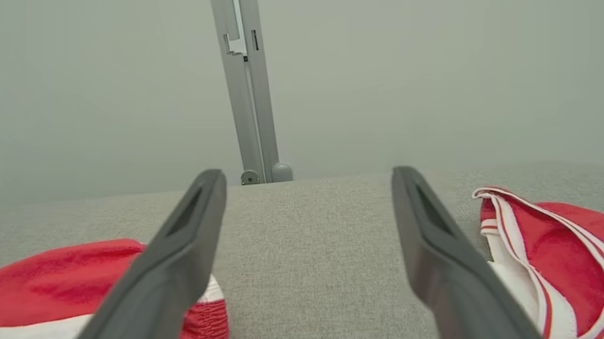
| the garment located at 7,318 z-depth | 22 cm |
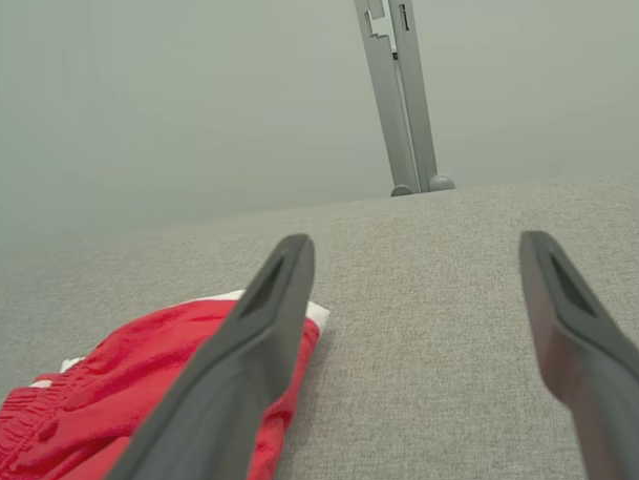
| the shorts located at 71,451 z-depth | 24 cm |
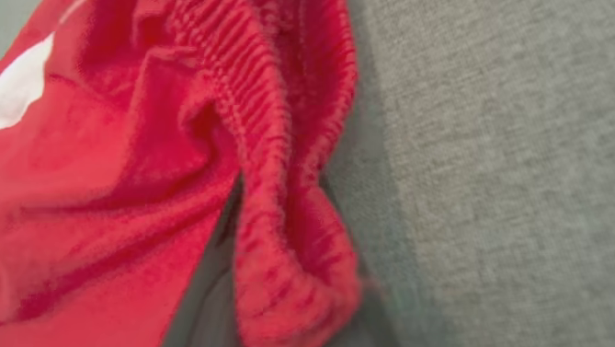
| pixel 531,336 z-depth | 8 cm |
